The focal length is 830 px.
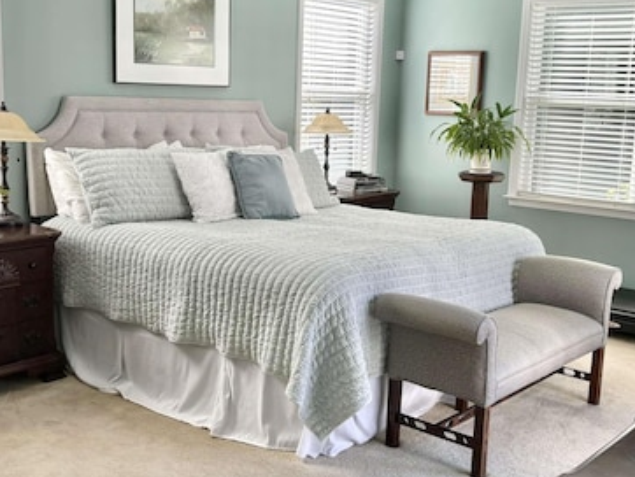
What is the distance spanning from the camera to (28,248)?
13.5 feet

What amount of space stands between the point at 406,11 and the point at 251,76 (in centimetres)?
187

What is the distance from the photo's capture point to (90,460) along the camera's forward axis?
3.39 m

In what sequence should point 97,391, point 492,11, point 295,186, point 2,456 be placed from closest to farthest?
point 2,456
point 97,391
point 295,186
point 492,11

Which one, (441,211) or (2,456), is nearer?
(2,456)

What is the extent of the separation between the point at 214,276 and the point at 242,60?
252cm

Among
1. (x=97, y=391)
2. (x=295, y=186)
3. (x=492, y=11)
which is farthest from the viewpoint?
(x=492, y=11)

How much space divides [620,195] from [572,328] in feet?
7.92

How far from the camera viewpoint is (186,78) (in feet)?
17.6

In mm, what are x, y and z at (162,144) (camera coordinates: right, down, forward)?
(-933, -565, 4986)

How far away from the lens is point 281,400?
11.6 ft

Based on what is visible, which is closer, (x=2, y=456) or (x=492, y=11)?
(x=2, y=456)

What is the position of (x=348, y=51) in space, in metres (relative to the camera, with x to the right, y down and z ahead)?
(0.25, -1.50, 6.61)

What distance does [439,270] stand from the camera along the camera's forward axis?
3.81 m

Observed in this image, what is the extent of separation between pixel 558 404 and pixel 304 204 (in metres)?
1.82

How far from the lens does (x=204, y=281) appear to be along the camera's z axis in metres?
3.68

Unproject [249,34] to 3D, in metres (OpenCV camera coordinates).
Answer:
(-0.47, -1.42, 5.75)

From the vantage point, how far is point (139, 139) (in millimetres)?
5043

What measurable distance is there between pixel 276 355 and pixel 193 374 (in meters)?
0.61

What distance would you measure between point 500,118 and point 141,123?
2.65 meters

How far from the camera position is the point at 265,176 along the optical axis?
4688mm

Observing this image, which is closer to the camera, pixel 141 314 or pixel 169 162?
pixel 141 314

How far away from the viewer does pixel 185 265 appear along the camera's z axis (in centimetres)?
377
